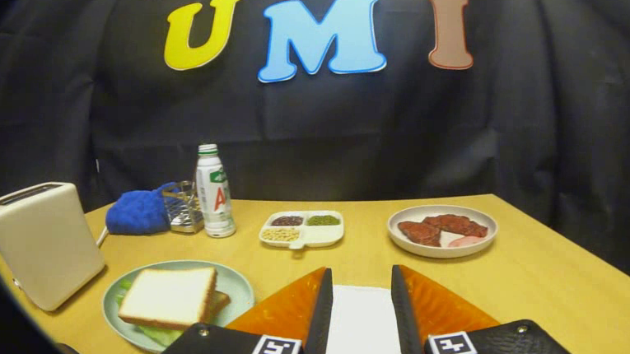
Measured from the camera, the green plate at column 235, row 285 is 30.4 cm away.
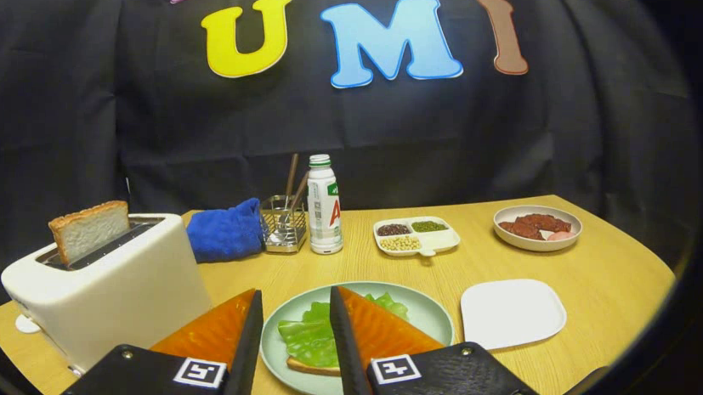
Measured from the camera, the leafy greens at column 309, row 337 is 25.3 cm away.
